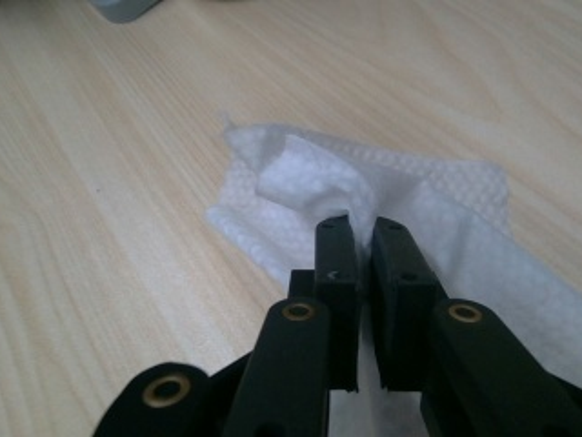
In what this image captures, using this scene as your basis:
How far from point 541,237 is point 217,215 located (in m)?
0.104

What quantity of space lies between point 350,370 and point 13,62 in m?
0.213

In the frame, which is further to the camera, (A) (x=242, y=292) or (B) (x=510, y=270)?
(A) (x=242, y=292)

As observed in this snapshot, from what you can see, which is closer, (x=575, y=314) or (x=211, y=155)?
(x=575, y=314)

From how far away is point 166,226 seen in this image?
0.467 feet

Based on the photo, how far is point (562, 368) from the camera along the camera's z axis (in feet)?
0.269

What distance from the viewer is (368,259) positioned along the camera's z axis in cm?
9.9

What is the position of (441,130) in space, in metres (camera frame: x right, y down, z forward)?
(0.053, -0.031, 0.136)

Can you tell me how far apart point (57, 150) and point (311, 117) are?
0.105 metres

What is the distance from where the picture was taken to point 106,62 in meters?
0.184

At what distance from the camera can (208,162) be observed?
0.150 meters

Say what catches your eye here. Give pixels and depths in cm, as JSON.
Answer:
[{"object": "tissue", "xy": [444, 232], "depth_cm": 10.4}]

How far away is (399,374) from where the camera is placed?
0.248ft

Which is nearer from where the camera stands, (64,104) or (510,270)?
(510,270)

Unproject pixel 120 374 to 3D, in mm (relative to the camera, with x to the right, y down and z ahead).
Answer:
(-52, 48, 124)

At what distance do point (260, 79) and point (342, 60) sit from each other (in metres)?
0.034

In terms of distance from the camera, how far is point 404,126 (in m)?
0.139

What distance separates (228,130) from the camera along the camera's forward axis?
0.154 meters
